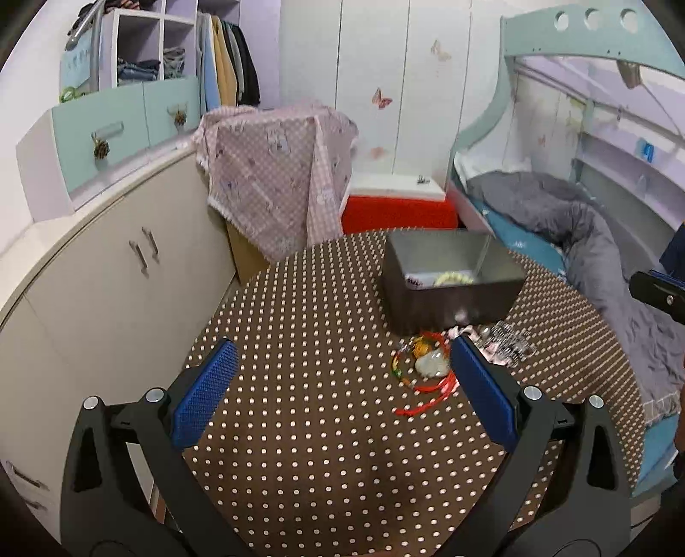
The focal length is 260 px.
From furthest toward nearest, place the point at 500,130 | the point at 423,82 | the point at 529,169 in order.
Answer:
the point at 529,169 → the point at 500,130 → the point at 423,82

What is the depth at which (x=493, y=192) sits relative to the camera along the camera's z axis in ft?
3.944

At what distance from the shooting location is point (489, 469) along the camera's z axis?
137 mm

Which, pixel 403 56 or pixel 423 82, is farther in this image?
pixel 423 82

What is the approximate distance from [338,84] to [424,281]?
1.472m

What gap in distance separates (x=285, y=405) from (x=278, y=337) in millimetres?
75

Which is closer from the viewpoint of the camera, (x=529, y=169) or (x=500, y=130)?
(x=500, y=130)

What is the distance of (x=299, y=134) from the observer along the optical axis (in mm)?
841

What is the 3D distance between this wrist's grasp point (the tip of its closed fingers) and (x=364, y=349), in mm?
123

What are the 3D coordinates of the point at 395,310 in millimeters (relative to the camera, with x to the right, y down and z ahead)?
(52, 46, 260)

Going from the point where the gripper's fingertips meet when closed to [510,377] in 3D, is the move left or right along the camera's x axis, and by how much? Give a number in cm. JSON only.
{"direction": "right", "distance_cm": 5.7}

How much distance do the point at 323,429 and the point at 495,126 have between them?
1885 mm

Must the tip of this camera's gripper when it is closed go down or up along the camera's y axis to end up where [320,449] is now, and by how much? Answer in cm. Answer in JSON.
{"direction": "down", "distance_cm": 10.3}

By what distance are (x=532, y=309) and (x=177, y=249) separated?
3.101ft

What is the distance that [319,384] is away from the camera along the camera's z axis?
0.212 m

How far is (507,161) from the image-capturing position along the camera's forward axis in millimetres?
1493

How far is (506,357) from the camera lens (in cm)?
22.3

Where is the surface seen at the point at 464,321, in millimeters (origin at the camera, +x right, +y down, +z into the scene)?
(127, 59, 254)

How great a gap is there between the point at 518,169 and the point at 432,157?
66.2 cm

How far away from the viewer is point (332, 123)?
1.095 m

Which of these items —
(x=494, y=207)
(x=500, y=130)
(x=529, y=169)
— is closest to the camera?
(x=494, y=207)

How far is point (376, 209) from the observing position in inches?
55.89

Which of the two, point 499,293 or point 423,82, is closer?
point 499,293

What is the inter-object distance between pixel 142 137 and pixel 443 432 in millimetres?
1000

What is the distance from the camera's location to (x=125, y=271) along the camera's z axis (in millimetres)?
512

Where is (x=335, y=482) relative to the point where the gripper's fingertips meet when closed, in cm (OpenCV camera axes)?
(-0.6, 11.9, 1.0)

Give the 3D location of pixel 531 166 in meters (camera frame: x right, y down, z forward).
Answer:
(1.371, -0.720, 1.481)
